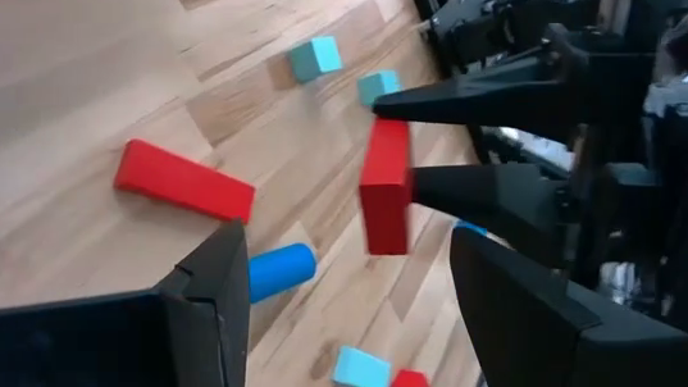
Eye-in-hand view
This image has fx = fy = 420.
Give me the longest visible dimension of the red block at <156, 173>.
~3.5 inches
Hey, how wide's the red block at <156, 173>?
~1.2 inches
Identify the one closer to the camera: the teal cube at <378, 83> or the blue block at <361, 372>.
the blue block
